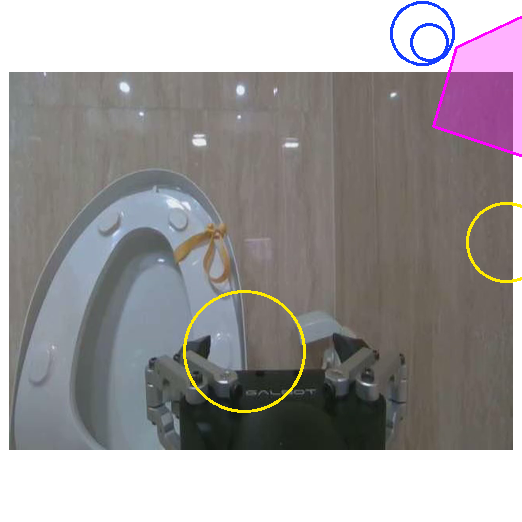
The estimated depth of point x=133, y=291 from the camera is 20in.
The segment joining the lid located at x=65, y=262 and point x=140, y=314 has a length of 6in.
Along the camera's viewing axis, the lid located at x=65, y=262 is 18in out.
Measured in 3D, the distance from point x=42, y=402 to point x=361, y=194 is 27in.
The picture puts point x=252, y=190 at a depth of 31in.
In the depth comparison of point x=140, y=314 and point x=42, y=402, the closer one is point x=42, y=402.
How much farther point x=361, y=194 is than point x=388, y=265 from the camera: 4in.
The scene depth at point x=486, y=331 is 12in.
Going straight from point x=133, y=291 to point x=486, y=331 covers 22in.
